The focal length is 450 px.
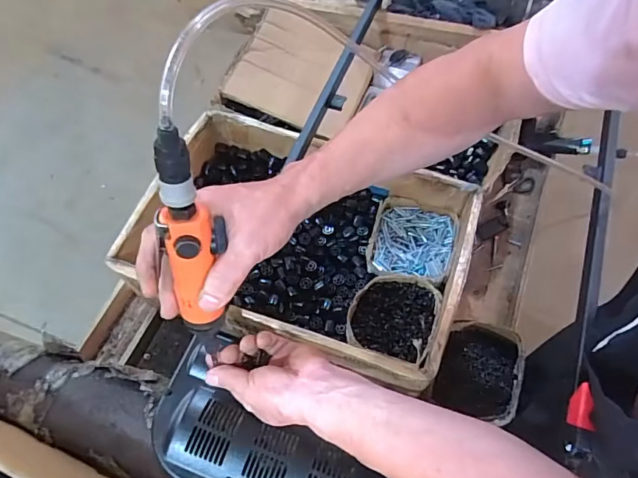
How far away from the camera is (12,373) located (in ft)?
1.971

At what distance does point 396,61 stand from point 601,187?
502 mm

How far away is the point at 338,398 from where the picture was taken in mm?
421

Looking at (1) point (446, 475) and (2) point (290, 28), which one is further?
(2) point (290, 28)

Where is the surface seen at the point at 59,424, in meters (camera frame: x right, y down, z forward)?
(-0.327, 0.236, 0.572)

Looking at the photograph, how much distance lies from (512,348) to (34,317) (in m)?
1.526

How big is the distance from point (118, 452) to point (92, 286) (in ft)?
4.167

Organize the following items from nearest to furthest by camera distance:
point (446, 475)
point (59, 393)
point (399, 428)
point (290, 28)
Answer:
point (446, 475) < point (399, 428) < point (59, 393) < point (290, 28)

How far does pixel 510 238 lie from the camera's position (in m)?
0.921

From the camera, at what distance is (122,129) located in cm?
193.3

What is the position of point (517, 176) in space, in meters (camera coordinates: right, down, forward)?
(0.450, -0.140, 0.998)

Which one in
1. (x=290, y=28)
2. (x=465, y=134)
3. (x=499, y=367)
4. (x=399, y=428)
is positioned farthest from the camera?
(x=290, y=28)

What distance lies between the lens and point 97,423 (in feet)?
1.866

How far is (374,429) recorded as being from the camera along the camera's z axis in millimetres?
395

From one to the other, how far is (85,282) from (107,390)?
1.231 m

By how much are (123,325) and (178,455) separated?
44.5 cm

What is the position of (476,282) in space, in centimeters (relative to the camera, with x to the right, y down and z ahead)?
(32.0, 8.9, 88.9)

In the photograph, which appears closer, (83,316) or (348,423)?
(348,423)

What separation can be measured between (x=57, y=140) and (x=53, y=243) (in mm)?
480

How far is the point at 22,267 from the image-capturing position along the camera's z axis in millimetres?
1671

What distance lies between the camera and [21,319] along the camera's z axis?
155.2 centimetres

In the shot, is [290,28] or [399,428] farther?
[290,28]

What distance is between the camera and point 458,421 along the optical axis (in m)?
0.395
